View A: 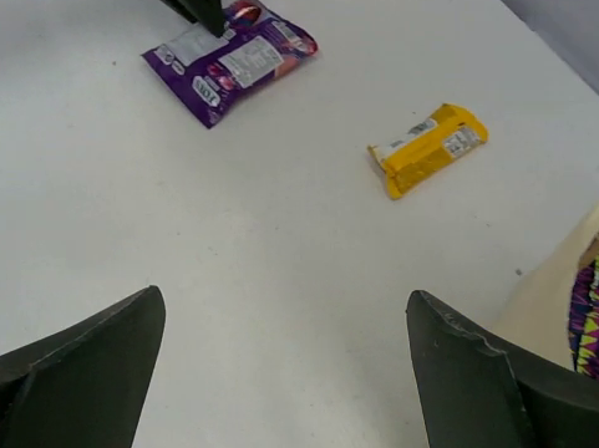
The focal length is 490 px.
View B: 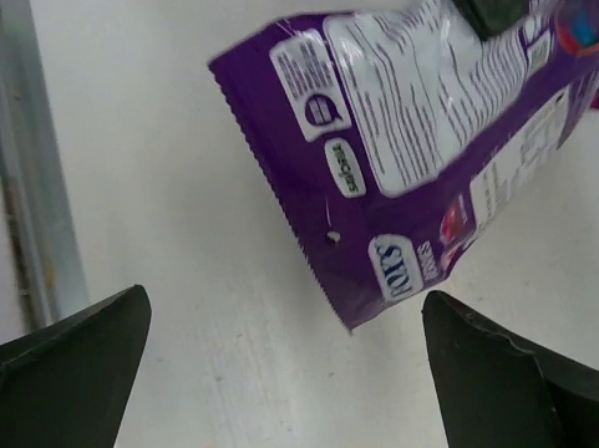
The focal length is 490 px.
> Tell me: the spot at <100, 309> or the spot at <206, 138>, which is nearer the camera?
I'd say the spot at <100, 309>.
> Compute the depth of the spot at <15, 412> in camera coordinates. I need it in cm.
It's about 8.1 cm away.
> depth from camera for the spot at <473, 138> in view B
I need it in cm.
It's 14.9 cm away.
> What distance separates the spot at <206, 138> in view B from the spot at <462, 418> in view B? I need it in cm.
Approximately 23.2 cm.
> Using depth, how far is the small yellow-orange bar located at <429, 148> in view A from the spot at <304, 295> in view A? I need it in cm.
It comes to 20.5 cm.
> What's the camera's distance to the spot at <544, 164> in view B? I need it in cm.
Somewhere near 27.5 cm.
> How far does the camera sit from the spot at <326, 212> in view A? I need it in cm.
Close to 50.4 cm.
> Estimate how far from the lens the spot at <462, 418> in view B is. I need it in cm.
Looks like 11.3 cm.
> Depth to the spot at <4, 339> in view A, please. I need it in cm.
Somewhere near 45.0 cm.
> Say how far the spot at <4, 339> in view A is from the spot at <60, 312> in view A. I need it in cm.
roughly 5.4 cm
